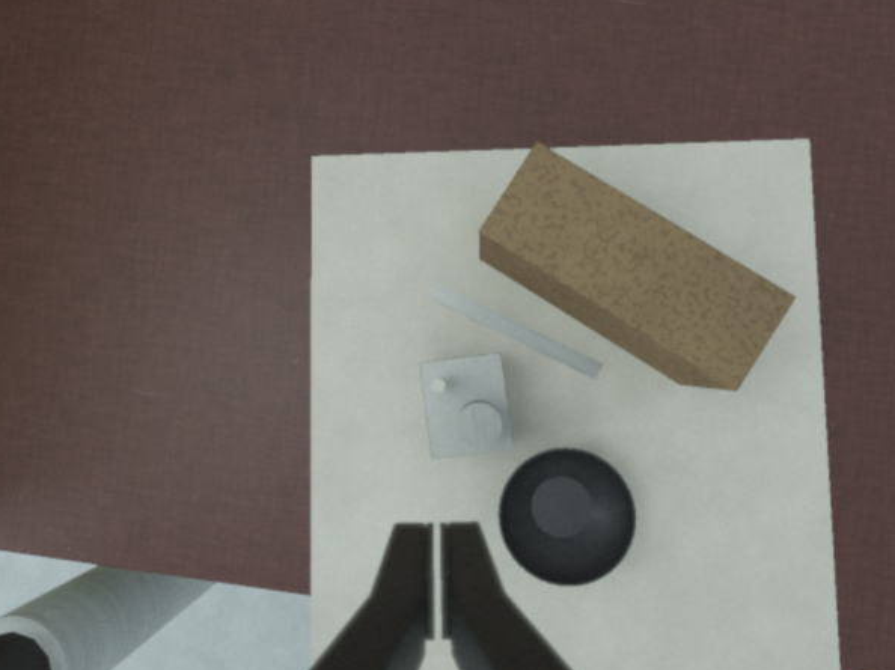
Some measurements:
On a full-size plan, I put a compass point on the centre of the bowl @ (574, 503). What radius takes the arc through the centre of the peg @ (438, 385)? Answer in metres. 0.13 m
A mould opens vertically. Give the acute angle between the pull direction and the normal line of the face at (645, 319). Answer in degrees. 0°
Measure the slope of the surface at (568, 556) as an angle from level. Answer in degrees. 44°
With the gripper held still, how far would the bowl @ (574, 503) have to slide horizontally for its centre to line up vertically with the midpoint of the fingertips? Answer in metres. 0.10 m
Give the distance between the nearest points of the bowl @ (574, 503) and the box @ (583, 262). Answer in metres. 0.08 m
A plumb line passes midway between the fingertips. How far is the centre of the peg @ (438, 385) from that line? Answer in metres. 0.03 m
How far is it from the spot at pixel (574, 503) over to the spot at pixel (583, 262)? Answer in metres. 0.20 m
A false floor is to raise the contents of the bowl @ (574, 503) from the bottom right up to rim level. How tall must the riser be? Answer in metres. 0.03 m
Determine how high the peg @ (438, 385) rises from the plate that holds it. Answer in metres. 0.04 m
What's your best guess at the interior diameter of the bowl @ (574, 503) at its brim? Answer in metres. 0.09 m
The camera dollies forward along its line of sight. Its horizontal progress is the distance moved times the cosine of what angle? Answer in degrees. 86°
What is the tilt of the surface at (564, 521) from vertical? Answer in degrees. 90°
